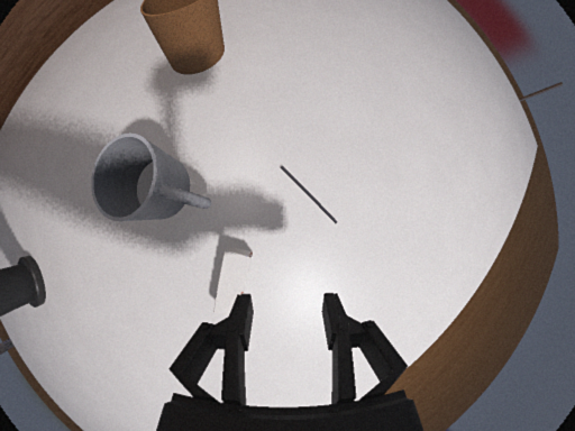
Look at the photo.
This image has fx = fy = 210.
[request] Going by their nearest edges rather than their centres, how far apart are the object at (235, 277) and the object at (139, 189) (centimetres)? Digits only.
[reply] 4.2
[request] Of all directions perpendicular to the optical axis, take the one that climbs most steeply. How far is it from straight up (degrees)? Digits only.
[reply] 83
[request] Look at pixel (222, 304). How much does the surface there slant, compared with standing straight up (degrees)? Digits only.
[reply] 90
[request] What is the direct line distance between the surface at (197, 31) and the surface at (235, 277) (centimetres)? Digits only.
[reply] 24.7
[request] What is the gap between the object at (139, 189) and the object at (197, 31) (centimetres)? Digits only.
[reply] 11.0
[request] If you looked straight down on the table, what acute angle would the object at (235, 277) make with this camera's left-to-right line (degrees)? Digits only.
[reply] 76
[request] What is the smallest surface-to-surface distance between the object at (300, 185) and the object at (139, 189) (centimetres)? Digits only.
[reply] 8.0
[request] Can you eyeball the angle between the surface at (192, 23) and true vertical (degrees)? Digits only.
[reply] 0
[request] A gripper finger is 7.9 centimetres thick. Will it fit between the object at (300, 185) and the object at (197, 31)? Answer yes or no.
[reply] Yes.
